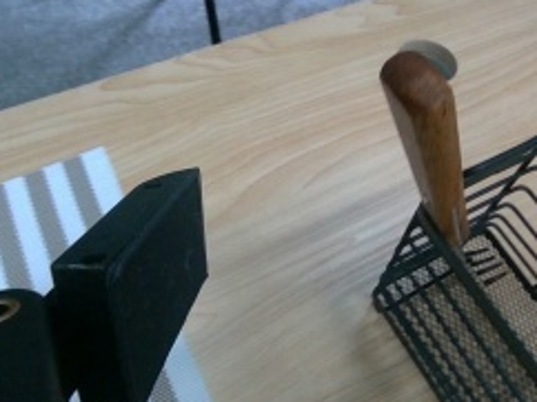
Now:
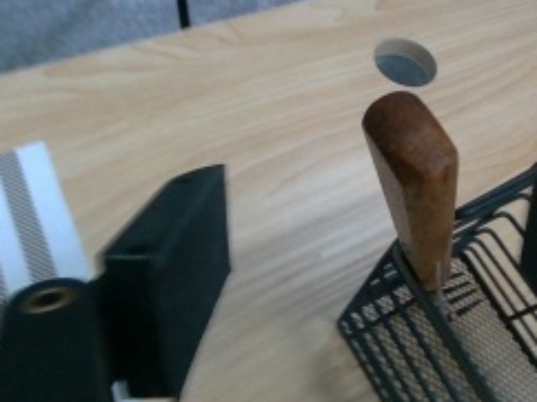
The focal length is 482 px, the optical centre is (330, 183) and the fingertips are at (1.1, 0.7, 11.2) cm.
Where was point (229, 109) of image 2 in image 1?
[265, 112]
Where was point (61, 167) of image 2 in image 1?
[118, 169]
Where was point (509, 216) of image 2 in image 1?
[528, 191]
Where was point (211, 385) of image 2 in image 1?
[261, 355]
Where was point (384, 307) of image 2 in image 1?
[421, 278]
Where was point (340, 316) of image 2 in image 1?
[375, 289]
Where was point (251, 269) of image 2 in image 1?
[290, 253]
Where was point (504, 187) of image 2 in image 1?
[515, 150]
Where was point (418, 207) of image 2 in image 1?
[426, 140]
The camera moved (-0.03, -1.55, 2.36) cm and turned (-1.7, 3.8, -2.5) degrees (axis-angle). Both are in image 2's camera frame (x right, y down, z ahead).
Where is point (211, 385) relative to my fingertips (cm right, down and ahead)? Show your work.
Same point in image 1: (261, 355)
Lens distortion: small
Corrected for the turn = (261, 355) rotated by (1.7, -3.8, 2.5) degrees = (222, 337)
Disparity in y = 337 - 385 = -48 px
Pixels from centre = 337 - 183 = 154 px
Depth = (focal length · move down - pixels from centre · move ahead) / disparity = (482 · (-1.55) - 154 · 2.36) / (-48) = (-747.1 - 363.44) / (-48) = -1110.54 / (-48) = 23.1 cm
Right of the camera = (x - centre x) · depth / focal length = (211 - 330) · 23.1 / 482 = -5.7 cm
Down from the camera = (y - centre y) · depth / focal length = (385 - 183) · 23.1 / 482 = 9.7 cm
Offset = (right, down, depth) - fingertips = (-5.7, 9.7, 23.1) - (1.1, 0.7, 11.2) = (-6.8, 9.0, 11.9) cm
Is that point where the fingertips would close? no
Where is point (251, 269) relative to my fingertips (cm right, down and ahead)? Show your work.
Same point in image 1: (290, 253)
Lens distortion: small
Corrected for the turn = (290, 253) rotated by (1.7, -3.8, 2.5) degrees = (255, 236)
Disparity in y = 236 - 269 = -33 px
Pixels from centre = 236 - 183 = 53 px
Depth = (focal length · move down - pixels from centre · move ahead) / disparity = (482 · (-1.55) - 53 · 2.36) / (-33) = (-747.1 - 125.08) / (-33) = -872.18 / (-33) = 26.4 cm
Right of the camera = (x - centre x) · depth / focal length = (251 - 330) · 26.4 / 482 = -4.3 cm
Down from the camera = (y - centre y) · depth / focal length = (269 - 183) · 26.4 / 482 = 4.7 cm
Offset = (right, down, depth) - fingertips = (-4.3, 4.7, 26.4) - (1.1, 0.7, 11.2) = (-5.4, 4.0, 15.2) cm
Is that point where the fingertips would close? no
